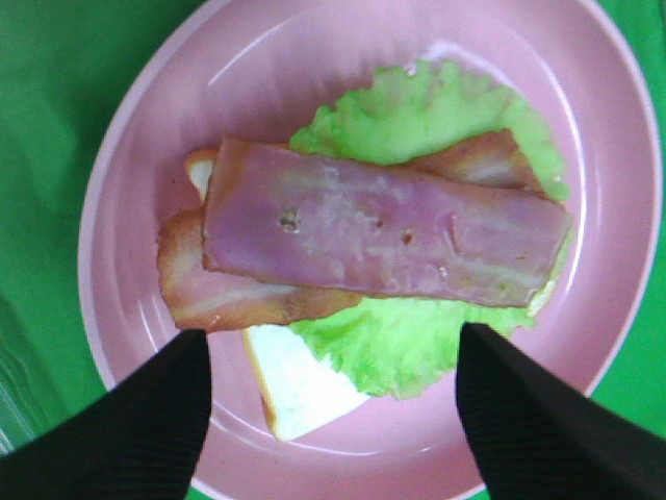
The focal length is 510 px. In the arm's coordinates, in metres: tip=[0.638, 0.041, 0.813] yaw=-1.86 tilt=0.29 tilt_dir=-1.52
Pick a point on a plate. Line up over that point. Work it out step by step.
Plate: pixel (248, 68)
Where the gripper would land: (287, 286)
Error right in the image: about -0.009 m
Error up in the image: about 0.067 m
Image right, in the arm's axes = (cos(yaw), sin(yaw)) = (cos(-1.86), sin(-1.86)) = (-0.285, -0.958)
Image up, in the arm's axes = (-sin(yaw), cos(yaw)) = (0.958, -0.285)
Move = error right * image right + error up * image up = -0.009 * (-0.285, -0.958) + 0.067 * (0.958, -0.285) = (0.067, -0.010) m
Target = tip + move = (0.638, 0.041) + (0.067, -0.010) = (0.705, 0.031) m
Distance to move = sqrt(0.067^2 + (-0.010)^2) = 0.068 m
Lined up before moving (within 0.02 m)? 0.068 >= 0.02, so no
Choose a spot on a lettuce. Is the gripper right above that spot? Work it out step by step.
Lettuce: pixel (393, 346)
Where the gripper would land: (287, 286)
Error right in the image: about 0.041 m
Error up in the image: about -0.029 m
Image right, in the arm's axes = (cos(yaw), sin(yaw)) = (cos(-1.86), sin(-1.86)) = (-0.285, -0.958)
Image up, in the arm's axes = (-sin(yaw), cos(yaw)) = (0.958, -0.285)
Move = error right * image right + error up * image up = 0.041 * (-0.285, -0.958) + (-0.029) * (0.958, -0.285) = (-0.039, -0.031) m
Target = tip + move = (0.638, 0.041) + (-0.039, -0.031) = (0.599, 0.010) m
Distance to move = sqrt((-0.039)^2 + (-0.031)^2) = 0.050 m
Lined up (within 0.02 m)? 0.050 >= 0.02, so no
